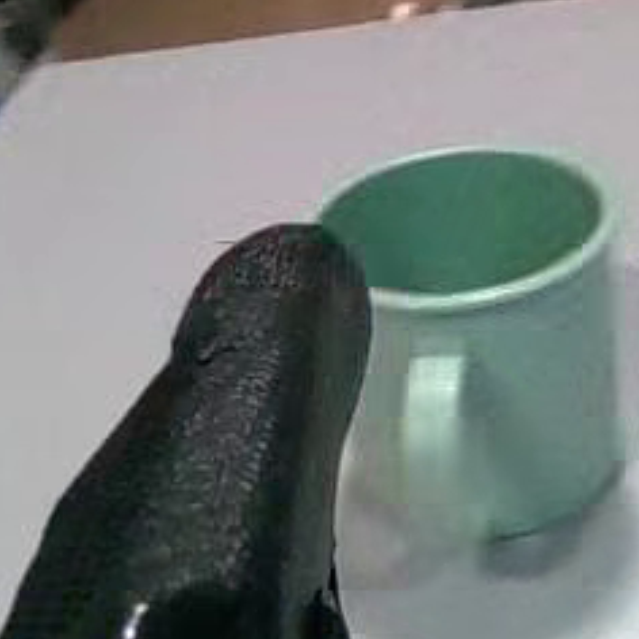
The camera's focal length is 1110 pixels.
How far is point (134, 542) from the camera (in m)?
0.06
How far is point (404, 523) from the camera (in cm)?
30.8
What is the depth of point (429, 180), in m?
0.34
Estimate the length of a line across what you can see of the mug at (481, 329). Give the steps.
True span ≈ 11.4 cm
Opposite edges: (459, 149), (508, 541)
Span in the image = √((508 − 459)² + (541 − 149)²) = 395 px
